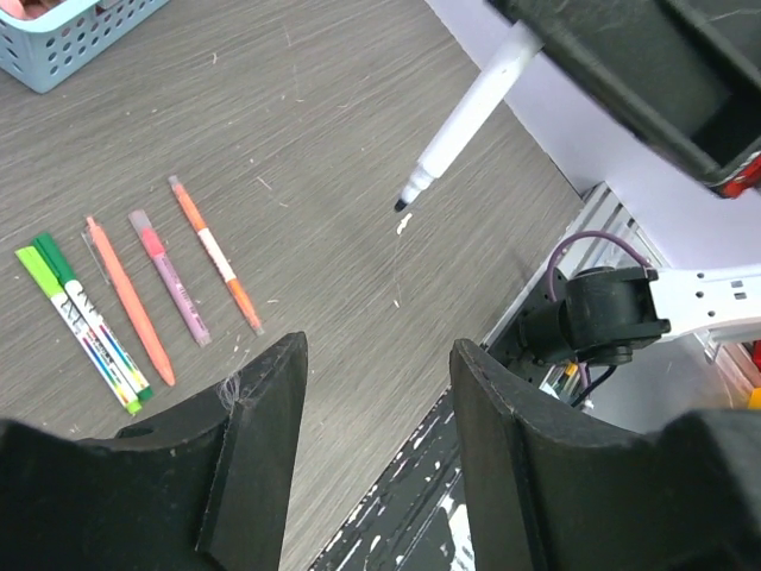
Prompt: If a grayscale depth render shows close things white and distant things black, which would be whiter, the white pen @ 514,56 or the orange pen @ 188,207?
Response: the white pen

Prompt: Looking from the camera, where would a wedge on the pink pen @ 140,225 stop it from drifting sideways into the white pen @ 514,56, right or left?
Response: right

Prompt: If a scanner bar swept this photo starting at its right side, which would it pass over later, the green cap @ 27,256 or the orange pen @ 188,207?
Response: the green cap

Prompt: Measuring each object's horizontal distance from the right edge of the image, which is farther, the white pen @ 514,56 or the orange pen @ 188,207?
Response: the orange pen

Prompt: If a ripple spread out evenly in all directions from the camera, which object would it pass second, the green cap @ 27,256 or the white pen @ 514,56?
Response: the green cap

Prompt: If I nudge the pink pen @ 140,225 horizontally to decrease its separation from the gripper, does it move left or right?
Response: right

